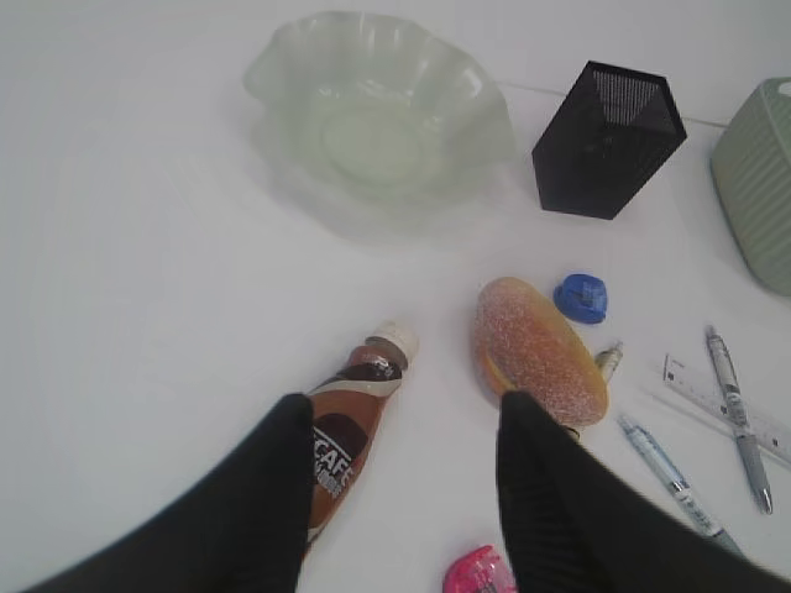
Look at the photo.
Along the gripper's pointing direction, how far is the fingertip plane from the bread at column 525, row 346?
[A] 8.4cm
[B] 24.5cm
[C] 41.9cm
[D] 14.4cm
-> [B]
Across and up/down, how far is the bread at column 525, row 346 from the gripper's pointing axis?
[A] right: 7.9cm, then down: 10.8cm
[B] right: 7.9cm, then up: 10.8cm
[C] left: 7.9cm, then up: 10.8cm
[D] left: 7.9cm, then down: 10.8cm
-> [A]
